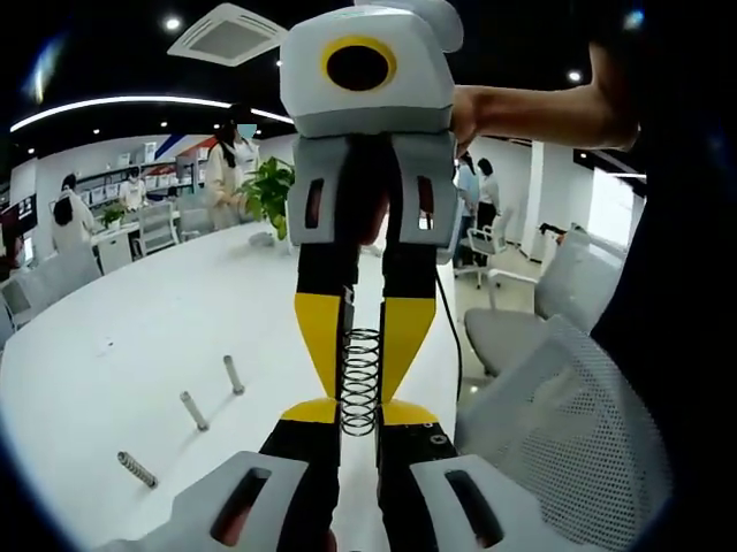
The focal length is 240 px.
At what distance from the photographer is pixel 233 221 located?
133.7cm

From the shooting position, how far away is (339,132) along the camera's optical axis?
10.3 cm

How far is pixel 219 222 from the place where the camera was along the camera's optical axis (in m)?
1.32

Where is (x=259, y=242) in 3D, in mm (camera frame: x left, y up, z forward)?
(415, 179, 914)

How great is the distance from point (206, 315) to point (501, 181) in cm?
563.4

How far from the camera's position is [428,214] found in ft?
0.33

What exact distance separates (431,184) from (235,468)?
0.13 meters

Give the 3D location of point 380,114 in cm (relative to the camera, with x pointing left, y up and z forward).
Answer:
(-0.8, 7.7, 8.9)

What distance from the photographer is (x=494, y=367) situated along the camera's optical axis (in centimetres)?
71.3

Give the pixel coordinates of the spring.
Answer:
(361, 380)

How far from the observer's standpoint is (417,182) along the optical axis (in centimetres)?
10.1

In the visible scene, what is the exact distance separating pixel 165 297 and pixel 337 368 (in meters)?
0.61

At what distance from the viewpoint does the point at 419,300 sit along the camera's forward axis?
3.76 inches

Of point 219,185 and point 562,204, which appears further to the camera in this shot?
point 562,204

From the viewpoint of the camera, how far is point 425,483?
4.4 centimetres

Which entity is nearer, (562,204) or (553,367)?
(553,367)

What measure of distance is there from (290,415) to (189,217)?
8.469 ft

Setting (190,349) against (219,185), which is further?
(219,185)
